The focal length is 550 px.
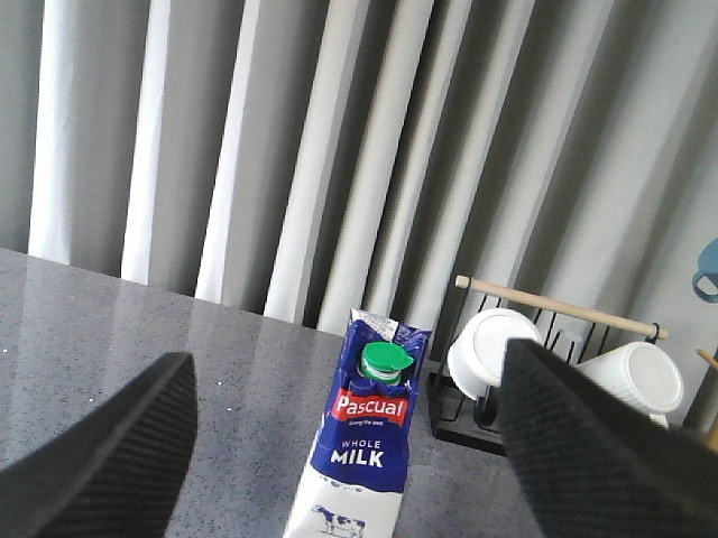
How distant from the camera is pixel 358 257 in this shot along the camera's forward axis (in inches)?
31.56

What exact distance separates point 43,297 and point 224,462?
38.0cm

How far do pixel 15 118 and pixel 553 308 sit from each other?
0.795 m

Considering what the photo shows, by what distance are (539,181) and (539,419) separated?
67.5 cm

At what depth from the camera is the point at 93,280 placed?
0.809 m

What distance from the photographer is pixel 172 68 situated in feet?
2.411

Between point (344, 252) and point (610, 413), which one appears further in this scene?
point (344, 252)

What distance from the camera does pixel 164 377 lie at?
9.5 centimetres

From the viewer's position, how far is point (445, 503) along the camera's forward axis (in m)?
0.544

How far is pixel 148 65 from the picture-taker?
0.733 meters

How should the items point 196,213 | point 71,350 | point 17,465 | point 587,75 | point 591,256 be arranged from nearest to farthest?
1. point 17,465
2. point 71,350
3. point 587,75
4. point 591,256
5. point 196,213

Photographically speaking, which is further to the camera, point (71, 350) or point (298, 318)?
point (298, 318)

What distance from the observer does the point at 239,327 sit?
78.0 cm

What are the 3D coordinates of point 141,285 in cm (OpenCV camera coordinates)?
(-32.7, 6.2, 83.1)

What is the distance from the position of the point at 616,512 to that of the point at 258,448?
52.5 cm

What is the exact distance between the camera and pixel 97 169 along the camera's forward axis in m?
0.814

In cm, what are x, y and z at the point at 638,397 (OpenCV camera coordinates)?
(28.8, 15.8, 57.2)

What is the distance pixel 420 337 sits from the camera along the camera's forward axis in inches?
16.06

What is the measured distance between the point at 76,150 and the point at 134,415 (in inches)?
31.88

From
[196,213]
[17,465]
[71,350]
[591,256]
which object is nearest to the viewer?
[17,465]

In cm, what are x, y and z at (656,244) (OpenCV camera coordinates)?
(41.0, 0.1, 76.6)

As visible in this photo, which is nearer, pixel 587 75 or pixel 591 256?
pixel 587 75

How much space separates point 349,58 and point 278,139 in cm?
15.4
